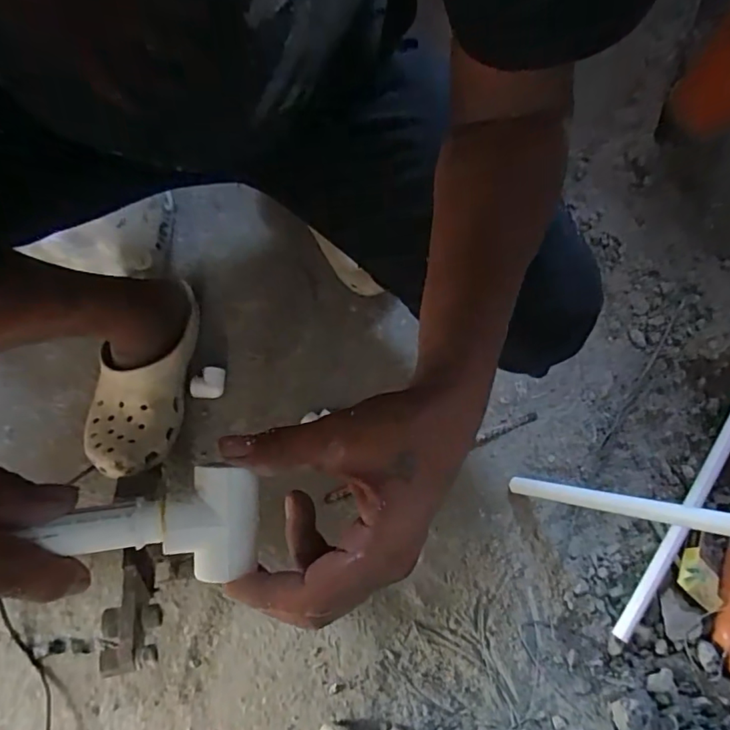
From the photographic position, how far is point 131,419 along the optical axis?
2.267 ft

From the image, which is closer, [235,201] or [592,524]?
[592,524]

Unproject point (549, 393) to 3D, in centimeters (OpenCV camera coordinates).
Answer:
(26.1, 4.3, 71.8)

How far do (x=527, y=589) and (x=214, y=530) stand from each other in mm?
526

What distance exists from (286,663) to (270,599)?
0.469m

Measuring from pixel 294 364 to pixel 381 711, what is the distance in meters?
0.462

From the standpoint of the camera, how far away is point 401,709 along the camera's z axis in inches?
23.01

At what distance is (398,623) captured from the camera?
2.046 ft

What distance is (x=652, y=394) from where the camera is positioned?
725 mm

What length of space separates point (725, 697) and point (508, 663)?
30.3cm

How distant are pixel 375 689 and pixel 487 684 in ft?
0.454

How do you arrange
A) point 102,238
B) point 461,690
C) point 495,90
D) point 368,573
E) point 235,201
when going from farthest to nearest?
1. point 235,201
2. point 102,238
3. point 461,690
4. point 495,90
5. point 368,573

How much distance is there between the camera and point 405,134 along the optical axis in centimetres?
48.0

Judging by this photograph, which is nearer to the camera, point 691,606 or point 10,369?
point 691,606

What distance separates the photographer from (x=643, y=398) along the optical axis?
72.4 cm

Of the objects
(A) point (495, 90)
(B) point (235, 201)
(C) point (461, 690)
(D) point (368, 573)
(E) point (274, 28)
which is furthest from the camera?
(B) point (235, 201)

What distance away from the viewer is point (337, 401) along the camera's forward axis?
28.22 inches

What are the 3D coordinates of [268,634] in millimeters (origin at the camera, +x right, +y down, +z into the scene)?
(-119, 341, 630)

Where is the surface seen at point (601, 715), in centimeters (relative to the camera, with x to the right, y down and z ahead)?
(29.5, 43.5, 58.1)

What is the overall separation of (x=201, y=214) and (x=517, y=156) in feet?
1.924

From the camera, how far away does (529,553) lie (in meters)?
0.646

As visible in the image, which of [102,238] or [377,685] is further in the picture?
[102,238]

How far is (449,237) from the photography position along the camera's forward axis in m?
0.374
